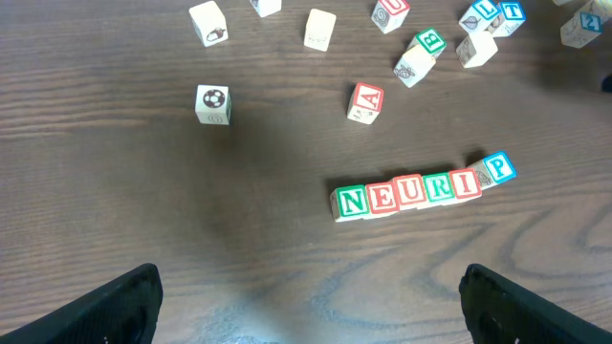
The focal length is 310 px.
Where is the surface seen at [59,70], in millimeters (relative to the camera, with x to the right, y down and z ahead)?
(-267, -110, 330)

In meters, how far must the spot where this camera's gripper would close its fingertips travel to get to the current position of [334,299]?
0.221

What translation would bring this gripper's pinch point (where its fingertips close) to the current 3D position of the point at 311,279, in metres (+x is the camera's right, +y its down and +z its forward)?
(0.004, 0.069, 0.204)

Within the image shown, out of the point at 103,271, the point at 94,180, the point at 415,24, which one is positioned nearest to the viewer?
the point at 103,271

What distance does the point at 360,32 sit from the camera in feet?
1.287

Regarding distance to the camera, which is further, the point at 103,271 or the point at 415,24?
the point at 415,24

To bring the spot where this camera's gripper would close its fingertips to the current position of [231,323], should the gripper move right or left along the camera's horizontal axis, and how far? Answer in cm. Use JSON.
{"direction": "left", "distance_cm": 6.9}

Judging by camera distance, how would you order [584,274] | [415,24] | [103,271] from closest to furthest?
1. [103,271]
2. [584,274]
3. [415,24]

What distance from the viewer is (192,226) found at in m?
0.300

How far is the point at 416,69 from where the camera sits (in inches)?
13.83

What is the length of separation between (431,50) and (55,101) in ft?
1.361

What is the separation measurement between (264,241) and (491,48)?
1.143 feet

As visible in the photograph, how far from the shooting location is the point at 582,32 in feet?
1.327

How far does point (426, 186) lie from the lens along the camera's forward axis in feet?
1.016

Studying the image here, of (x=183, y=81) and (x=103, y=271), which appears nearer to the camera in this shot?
(x=103, y=271)

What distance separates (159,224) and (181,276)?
2.15 inches

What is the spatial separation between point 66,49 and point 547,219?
1.870 ft

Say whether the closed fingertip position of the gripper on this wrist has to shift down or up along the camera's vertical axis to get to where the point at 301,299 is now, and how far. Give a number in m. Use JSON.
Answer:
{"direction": "down", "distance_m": 0.086}

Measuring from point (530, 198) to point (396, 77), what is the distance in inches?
8.22

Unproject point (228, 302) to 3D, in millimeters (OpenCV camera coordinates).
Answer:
(-74, 119, 285)

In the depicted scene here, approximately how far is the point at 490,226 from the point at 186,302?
320 millimetres

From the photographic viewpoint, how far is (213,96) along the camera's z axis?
0.309 meters

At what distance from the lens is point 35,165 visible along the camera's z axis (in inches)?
11.77

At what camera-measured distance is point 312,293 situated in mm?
296

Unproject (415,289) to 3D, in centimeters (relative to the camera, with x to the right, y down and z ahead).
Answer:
(10.7, 11.6, 30.9)

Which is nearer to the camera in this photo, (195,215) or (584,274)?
(195,215)

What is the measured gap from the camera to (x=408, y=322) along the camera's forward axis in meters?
0.299
